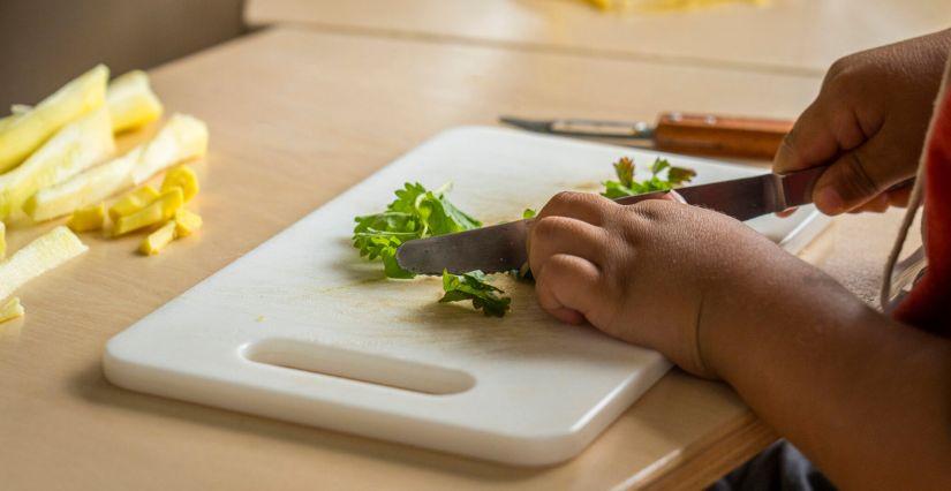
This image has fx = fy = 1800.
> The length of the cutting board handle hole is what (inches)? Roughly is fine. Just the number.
3
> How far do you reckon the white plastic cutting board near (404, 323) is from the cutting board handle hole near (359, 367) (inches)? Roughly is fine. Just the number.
1
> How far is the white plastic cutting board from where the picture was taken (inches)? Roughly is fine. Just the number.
26
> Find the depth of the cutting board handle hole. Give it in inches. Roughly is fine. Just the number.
25
